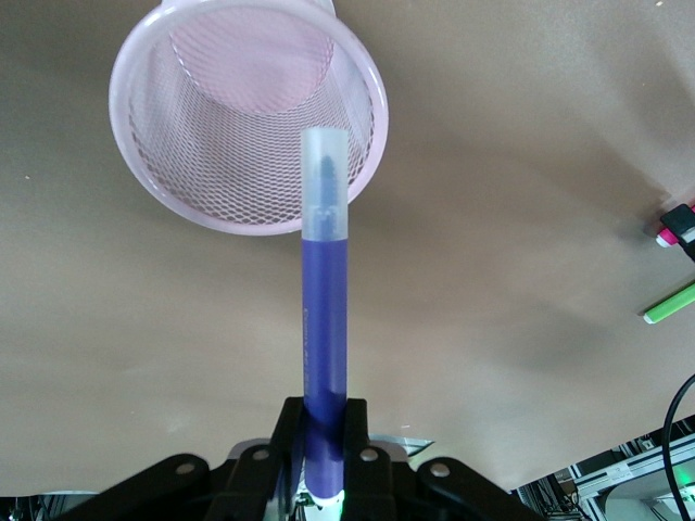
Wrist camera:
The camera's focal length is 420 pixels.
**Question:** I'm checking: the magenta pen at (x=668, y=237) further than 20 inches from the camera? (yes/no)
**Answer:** No.

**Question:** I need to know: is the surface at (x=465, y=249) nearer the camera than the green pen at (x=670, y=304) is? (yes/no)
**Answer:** Yes.

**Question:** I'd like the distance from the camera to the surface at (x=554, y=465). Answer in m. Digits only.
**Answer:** 0.990

